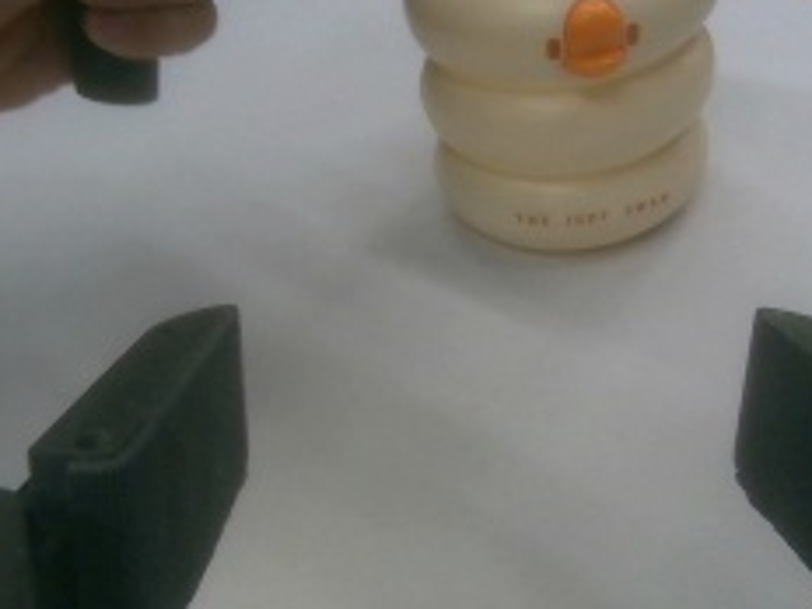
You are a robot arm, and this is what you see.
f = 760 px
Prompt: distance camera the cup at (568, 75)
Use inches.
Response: 8.9 inches

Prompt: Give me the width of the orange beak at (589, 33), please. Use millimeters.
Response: 20 millimeters

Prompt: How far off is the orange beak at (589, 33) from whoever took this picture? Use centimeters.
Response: 21.5 centimeters

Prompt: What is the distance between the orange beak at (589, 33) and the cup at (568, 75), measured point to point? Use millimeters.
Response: 15 millimeters

